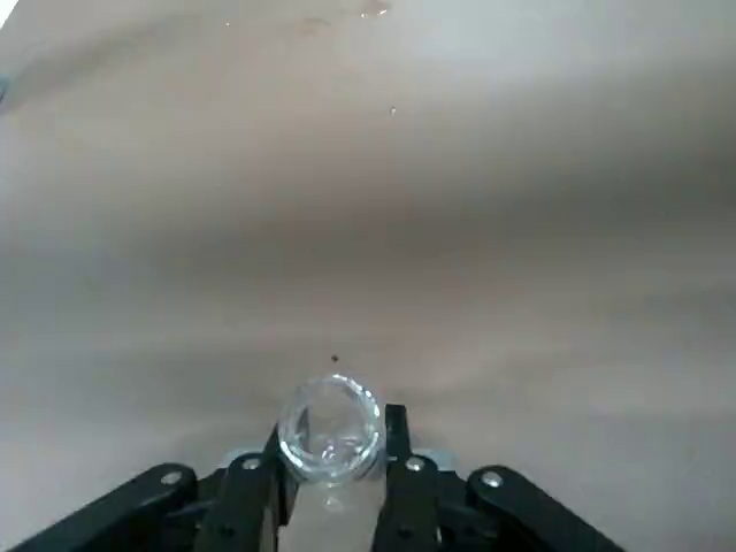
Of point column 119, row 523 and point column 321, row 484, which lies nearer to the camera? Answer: Point column 119, row 523.
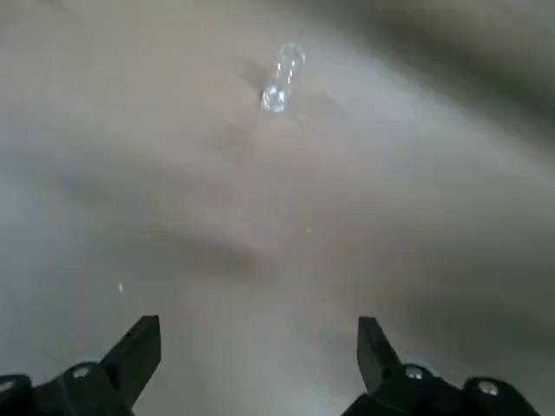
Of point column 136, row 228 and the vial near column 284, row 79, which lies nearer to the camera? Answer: Point column 136, row 228.
